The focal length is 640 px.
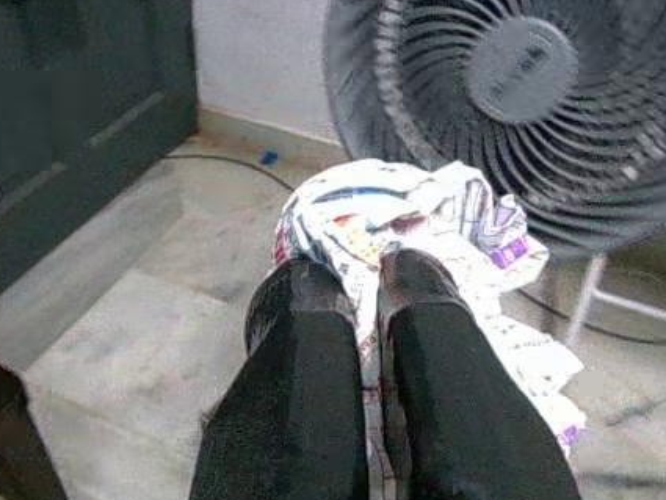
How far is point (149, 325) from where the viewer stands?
42.47 inches

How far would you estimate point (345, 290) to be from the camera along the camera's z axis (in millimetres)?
85

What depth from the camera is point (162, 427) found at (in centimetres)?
94.0

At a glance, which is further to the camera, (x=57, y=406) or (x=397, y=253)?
(x=57, y=406)

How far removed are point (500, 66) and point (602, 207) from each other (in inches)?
4.28

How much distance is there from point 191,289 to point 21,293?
1.000 feet

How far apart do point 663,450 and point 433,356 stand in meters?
1.053

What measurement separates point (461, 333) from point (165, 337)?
1.042m

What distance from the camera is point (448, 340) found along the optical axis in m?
0.071

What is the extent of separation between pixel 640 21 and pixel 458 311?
349 mm

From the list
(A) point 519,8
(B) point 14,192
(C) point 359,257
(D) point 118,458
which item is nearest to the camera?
(C) point 359,257

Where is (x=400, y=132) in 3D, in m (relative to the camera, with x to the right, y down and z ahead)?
(0.047, -0.082, 0.441)

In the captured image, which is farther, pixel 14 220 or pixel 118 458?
pixel 14 220

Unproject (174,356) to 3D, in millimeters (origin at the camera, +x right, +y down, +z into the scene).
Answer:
(-262, 176, 1034)

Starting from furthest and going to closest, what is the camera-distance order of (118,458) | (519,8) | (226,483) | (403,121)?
(118,458), (403,121), (519,8), (226,483)

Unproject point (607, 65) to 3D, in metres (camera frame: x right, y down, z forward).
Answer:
(0.158, -0.107, 0.369)

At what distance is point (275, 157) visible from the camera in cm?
144.5

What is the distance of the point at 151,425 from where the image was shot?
3.086 ft

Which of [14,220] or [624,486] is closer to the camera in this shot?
[624,486]

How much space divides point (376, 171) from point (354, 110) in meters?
0.340

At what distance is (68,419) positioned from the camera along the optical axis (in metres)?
0.937

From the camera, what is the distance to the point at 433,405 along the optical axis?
0.213ft

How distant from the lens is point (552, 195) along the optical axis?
0.412 metres
